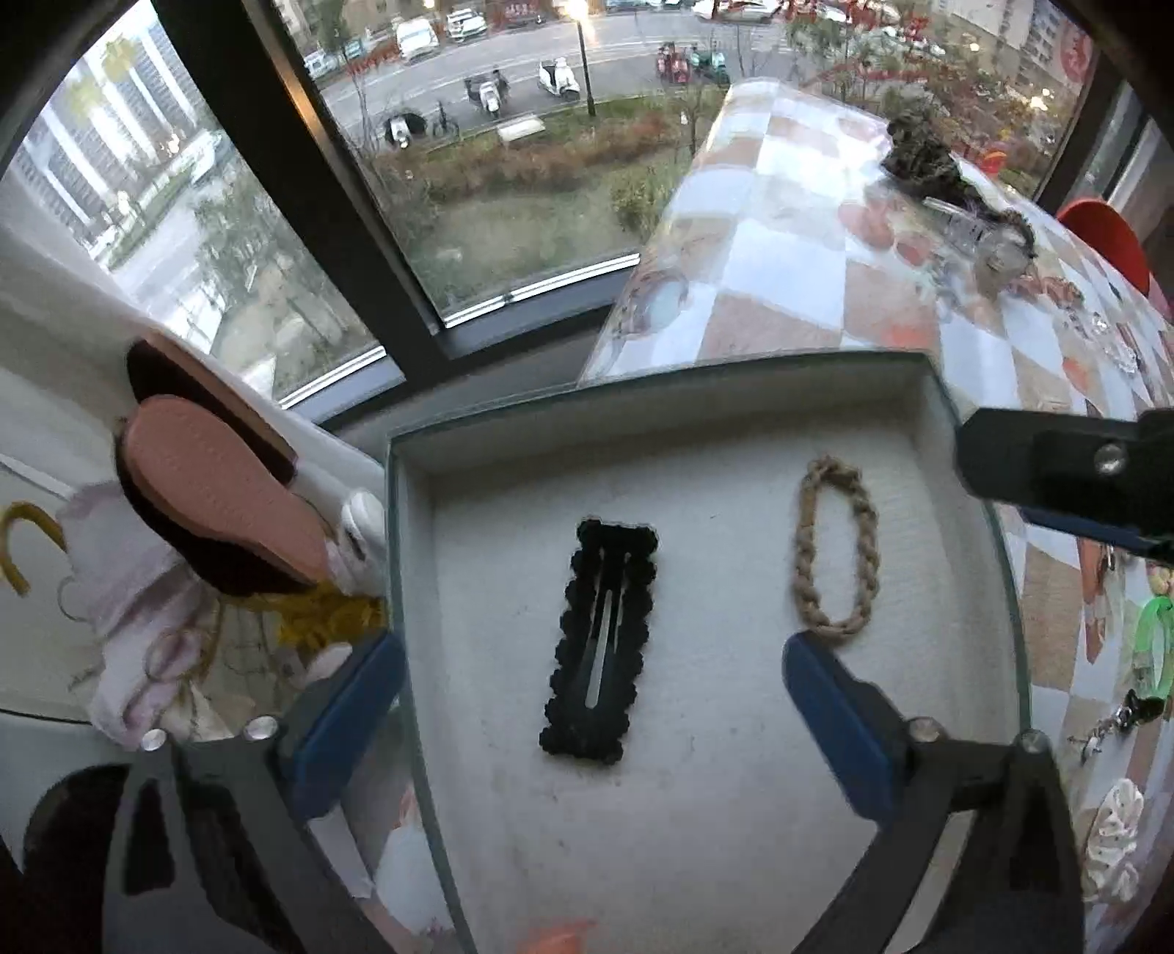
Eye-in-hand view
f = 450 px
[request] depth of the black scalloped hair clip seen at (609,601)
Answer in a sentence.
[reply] The camera is separated from the black scalloped hair clip seen at (609,601) by 14.8 cm.
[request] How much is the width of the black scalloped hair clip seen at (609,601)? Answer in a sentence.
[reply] For the black scalloped hair clip seen at (609,601), the width is 2.6 cm.
